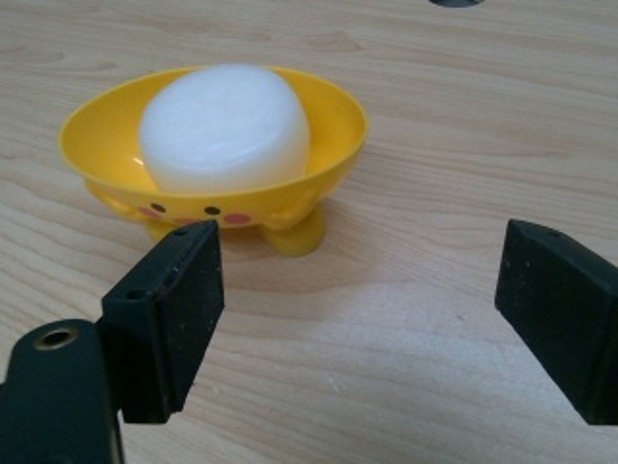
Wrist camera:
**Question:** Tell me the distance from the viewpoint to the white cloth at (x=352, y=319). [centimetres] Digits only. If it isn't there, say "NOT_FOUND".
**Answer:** NOT_FOUND

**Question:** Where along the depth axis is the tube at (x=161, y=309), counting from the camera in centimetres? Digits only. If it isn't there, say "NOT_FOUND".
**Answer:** NOT_FOUND

